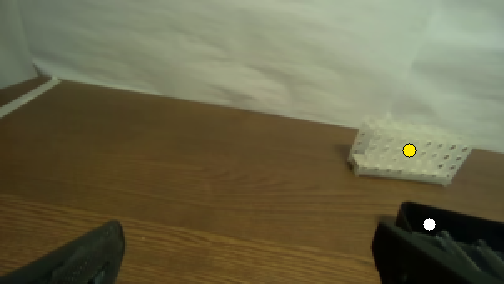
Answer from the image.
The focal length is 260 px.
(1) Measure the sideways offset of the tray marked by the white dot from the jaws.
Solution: right: 23.4 centimetres
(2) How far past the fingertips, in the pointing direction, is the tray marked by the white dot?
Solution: 20.0 centimetres
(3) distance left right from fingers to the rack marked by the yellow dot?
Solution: right: 26.3 centimetres
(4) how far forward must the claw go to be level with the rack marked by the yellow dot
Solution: 33.6 centimetres
